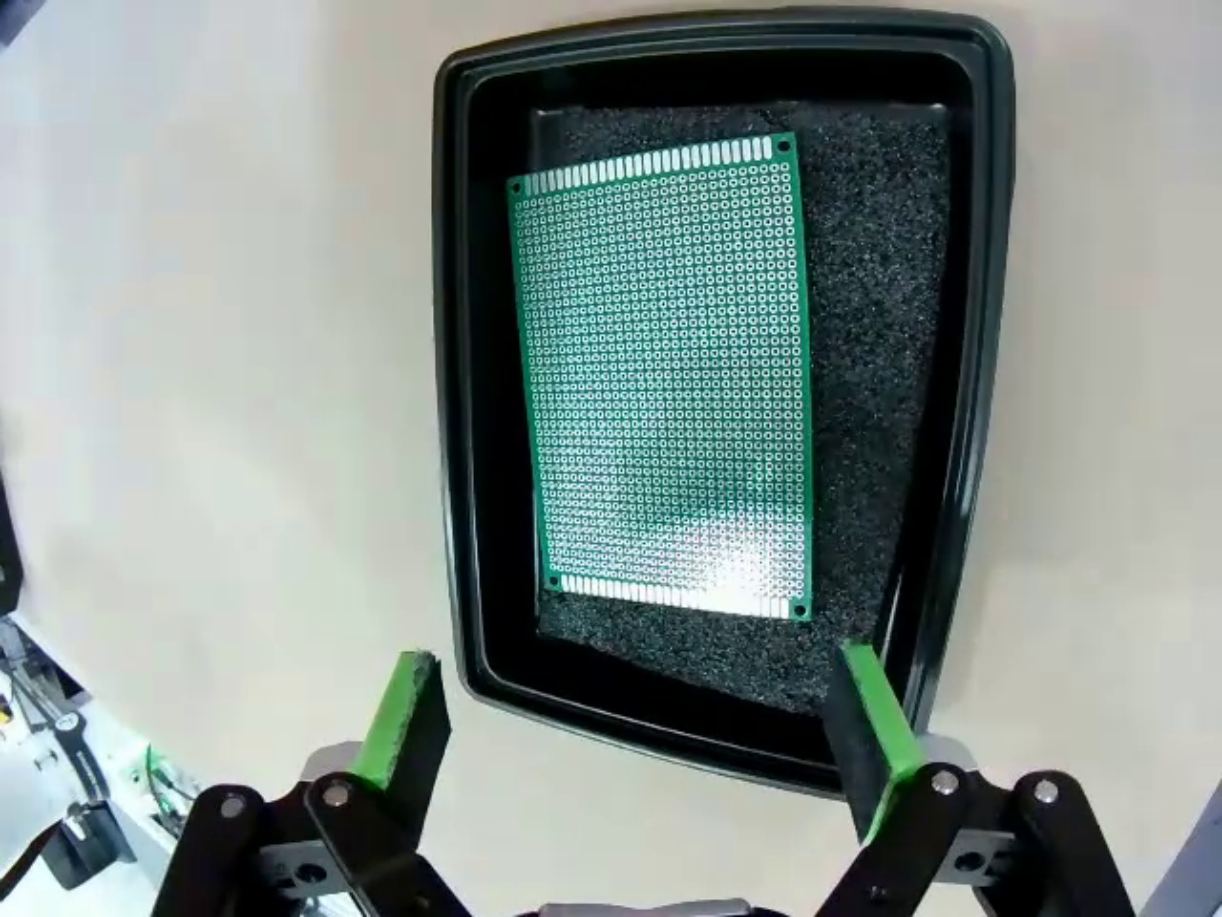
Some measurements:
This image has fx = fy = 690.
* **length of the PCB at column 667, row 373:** 0.12 metres.
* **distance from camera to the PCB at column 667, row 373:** 0.17 metres.
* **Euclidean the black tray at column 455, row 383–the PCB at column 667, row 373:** 0.06 metres.
